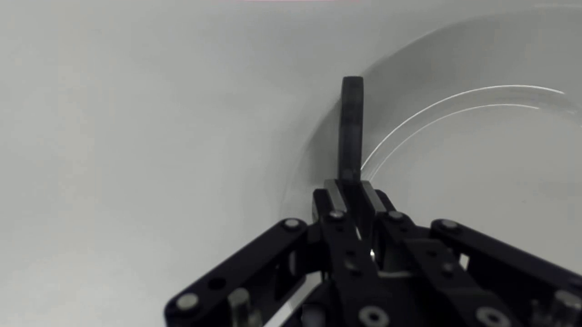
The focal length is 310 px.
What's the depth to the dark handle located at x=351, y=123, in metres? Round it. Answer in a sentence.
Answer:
The camera sees the dark handle located at x=351, y=123 at a depth of 0.16 metres.
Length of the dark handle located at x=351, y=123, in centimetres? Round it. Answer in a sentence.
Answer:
A ruler laid along the dark handle located at x=351, y=123 would read about 6 centimetres.
